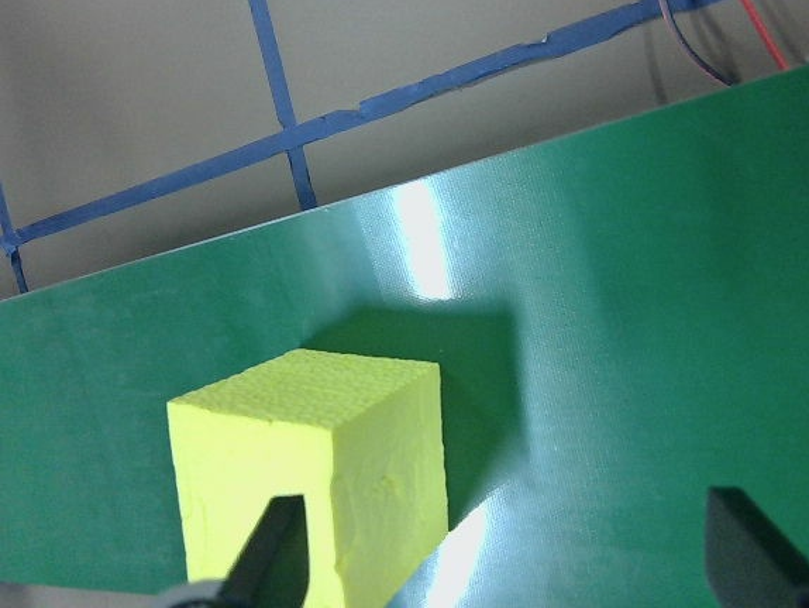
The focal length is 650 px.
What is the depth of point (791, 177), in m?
0.167
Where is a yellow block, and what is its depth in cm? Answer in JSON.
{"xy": [312, 473], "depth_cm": 18.0}
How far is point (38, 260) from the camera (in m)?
0.425
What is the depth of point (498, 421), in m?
0.213
